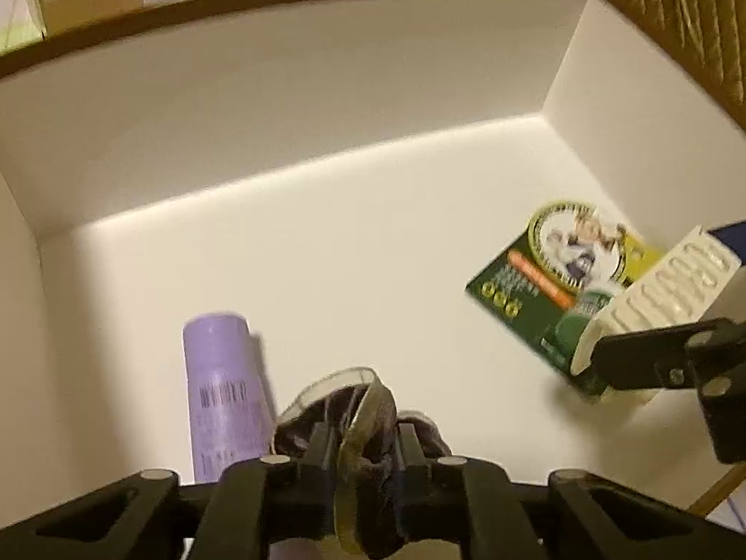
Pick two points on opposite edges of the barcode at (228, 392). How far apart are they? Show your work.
Actual size ≈ 2.0 cm
Edge pixels: (198, 397), (247, 389)
Apparent size = √((247 − 198)² + (397 − 389)²) = 50 px
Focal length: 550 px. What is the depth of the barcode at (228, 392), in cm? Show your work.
Distance = focal length × actual size ÷ apparent size = 550 × 2.0 ÷ 50 = 22.0 cm
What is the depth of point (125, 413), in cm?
21.9
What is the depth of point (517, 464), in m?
0.234
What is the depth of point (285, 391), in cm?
23.6
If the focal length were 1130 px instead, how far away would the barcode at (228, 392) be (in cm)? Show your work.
Distance = focal length × actual size ÷ apparent size = 1130 × 2.0 ÷ 50 = 45.2 cm
